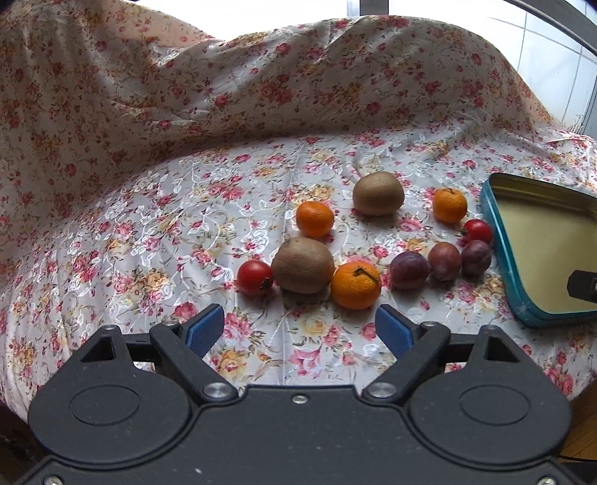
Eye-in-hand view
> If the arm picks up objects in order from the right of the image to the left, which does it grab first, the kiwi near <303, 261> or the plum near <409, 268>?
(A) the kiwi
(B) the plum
B
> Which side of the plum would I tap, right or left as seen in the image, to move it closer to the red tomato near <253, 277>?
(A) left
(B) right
B
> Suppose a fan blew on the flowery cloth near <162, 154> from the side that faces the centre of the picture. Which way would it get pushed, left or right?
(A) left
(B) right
A
